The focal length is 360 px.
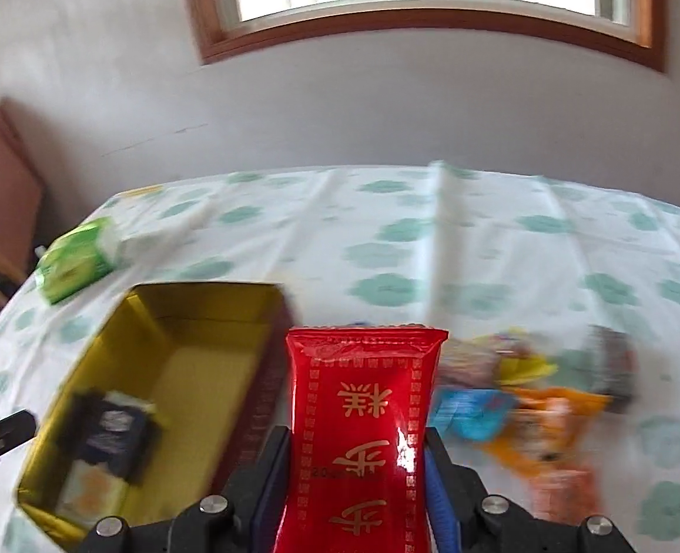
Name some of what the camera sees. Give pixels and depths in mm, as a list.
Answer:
- gold tin (196, 292): 306 mm
- cracker packet (107, 451): 212 mm
- red packet (360, 451): 106 mm
- loose snacks (531, 404): 188 mm

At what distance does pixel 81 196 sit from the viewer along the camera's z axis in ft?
5.558

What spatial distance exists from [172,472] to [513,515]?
9.48 inches

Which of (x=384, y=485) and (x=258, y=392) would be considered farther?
(x=258, y=392)

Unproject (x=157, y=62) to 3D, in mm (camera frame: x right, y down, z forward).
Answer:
(-728, -904, 1143)

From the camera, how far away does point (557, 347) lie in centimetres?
24.9

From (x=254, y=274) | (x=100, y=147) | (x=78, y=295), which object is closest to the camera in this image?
(x=254, y=274)

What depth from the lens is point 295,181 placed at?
1.819 ft

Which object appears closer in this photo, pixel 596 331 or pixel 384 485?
pixel 384 485

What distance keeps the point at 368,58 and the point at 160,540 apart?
3.996 feet

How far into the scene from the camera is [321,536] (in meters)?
0.089

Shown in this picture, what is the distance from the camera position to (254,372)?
21.4 cm

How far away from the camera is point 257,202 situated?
1.695 ft

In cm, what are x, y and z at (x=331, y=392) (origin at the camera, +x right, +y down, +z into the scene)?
(-0.3, 4.0, 12.0)

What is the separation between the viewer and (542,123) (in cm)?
95.1

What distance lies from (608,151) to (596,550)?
1.290 m

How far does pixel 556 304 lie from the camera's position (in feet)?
0.936

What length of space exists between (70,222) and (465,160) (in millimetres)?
2262
